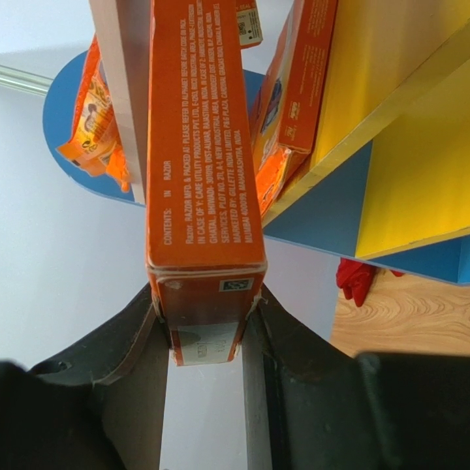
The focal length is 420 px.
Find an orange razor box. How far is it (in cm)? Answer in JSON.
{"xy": [199, 147], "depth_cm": 9.6}
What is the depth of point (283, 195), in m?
0.315
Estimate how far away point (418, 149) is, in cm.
41.2
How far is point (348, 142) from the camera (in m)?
0.226
